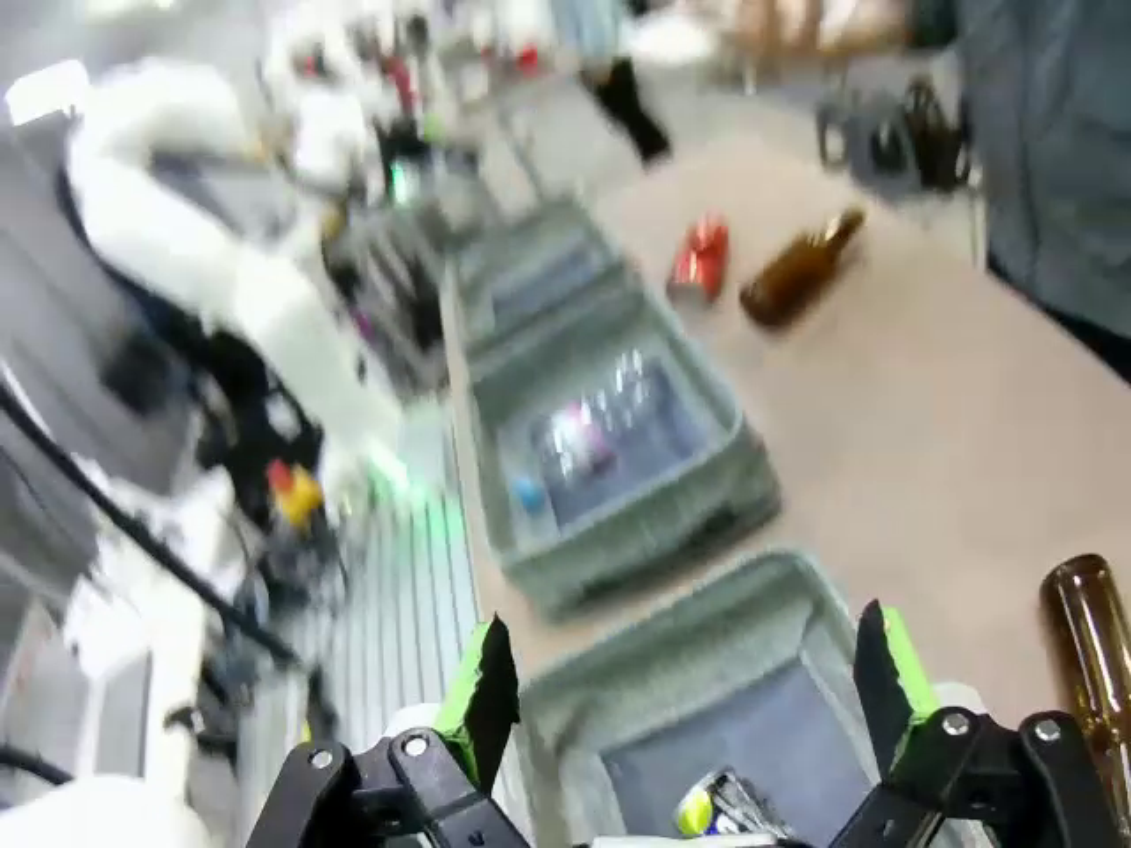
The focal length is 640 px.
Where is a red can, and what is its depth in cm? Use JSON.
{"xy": [702, 255], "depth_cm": 68.8}
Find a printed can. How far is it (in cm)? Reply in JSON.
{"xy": [725, 806], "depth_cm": 31.3}
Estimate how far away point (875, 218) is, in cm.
65.6
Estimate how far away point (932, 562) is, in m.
0.390
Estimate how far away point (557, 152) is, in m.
3.074
